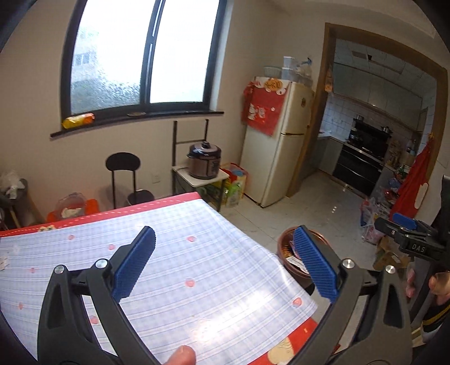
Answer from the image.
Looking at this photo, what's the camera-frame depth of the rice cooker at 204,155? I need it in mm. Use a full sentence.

From the viewpoint of this photo, the rice cooker at 204,155 is 1304 mm away.

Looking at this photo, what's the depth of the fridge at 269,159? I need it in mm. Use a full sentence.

From the viewpoint of this photo, the fridge at 269,159 is 1661 mm away.

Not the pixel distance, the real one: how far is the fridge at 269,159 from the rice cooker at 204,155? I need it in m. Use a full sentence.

The distance from the fridge at 269,159 to the rice cooker at 204,155 is 0.696 m.

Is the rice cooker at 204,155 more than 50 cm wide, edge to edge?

No.

